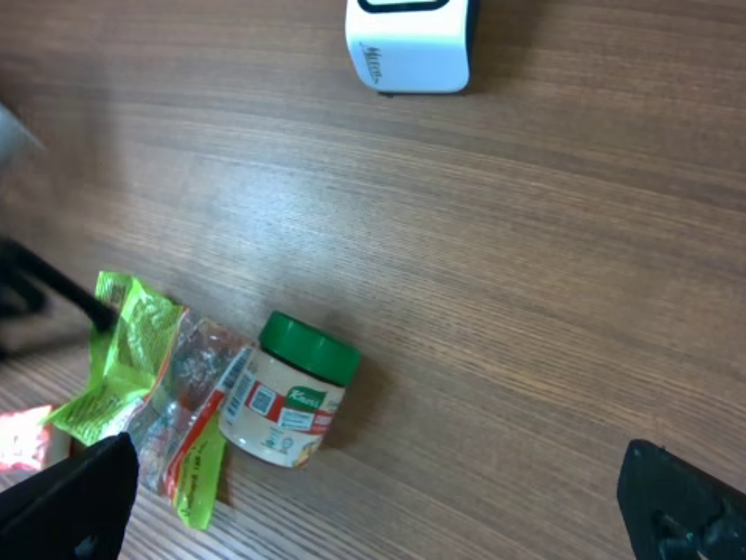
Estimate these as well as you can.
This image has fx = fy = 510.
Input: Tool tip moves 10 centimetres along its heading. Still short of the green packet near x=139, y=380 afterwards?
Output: Yes
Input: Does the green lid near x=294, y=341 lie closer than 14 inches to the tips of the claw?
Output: Yes
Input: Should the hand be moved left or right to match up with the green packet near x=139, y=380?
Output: Left
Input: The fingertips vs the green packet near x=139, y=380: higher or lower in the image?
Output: Lower
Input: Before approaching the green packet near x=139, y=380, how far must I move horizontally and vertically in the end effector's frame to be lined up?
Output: 18.6 centimetres to the left, then 16.1 centimetres down
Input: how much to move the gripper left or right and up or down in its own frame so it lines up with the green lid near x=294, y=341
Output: 5.1 centimetres to the left, then 8.9 centimetres down
